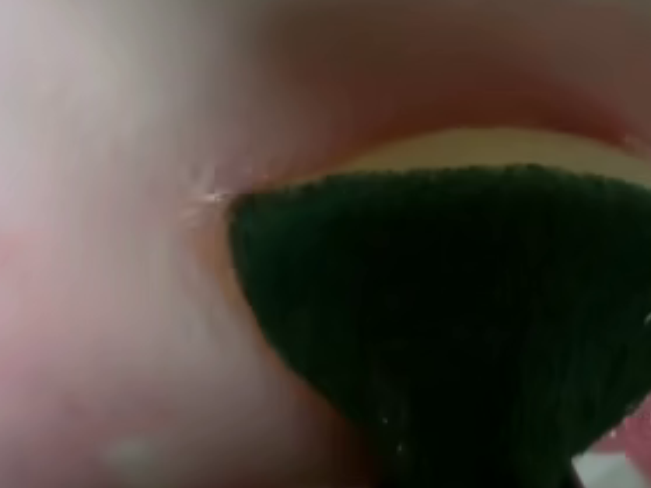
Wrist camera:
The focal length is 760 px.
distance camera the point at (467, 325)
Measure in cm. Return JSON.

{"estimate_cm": 7.1}

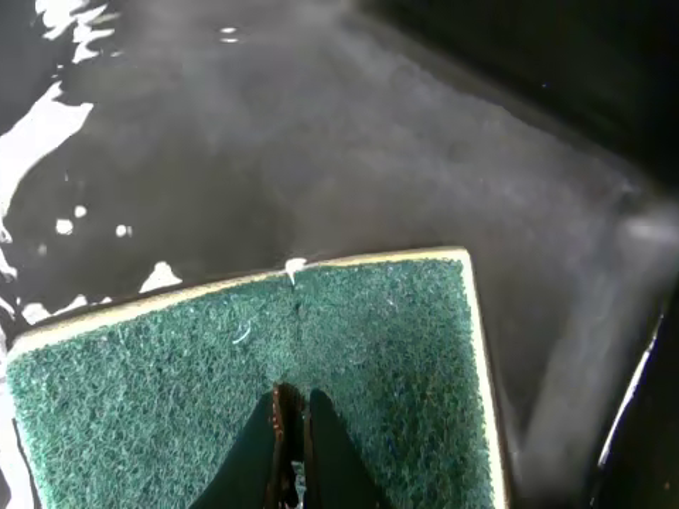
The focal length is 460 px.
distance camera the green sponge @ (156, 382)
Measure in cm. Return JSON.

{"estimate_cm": 10.6}

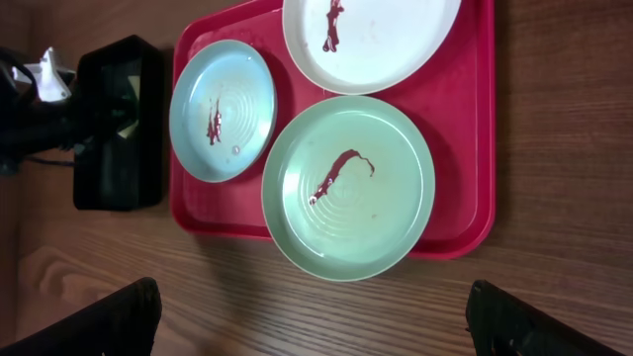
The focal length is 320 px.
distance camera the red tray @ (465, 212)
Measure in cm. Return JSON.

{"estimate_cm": 29.0}

